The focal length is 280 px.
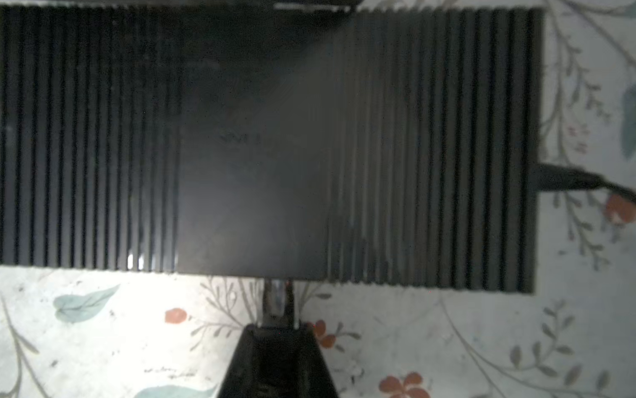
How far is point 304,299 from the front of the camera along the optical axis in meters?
0.102

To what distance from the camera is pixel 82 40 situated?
0.062 meters

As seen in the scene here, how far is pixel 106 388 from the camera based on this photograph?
0.098 meters

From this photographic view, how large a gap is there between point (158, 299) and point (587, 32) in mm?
168

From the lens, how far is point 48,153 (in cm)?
6.4

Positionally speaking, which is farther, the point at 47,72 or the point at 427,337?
the point at 427,337

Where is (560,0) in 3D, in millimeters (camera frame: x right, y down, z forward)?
(79, -62, 101)

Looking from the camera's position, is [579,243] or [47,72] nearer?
[47,72]

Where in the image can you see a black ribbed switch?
(265, 142)

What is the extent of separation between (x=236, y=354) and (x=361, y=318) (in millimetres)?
47

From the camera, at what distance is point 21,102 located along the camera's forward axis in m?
0.062

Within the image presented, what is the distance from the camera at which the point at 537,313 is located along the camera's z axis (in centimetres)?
11.0

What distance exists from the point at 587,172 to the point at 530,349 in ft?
0.192

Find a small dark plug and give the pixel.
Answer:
[277,304]

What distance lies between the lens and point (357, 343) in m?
0.106

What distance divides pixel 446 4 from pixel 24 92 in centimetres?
12.8

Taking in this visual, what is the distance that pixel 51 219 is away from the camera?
6.4 centimetres

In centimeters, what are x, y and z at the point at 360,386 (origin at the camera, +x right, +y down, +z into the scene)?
(1.4, 6.1, 10.7)
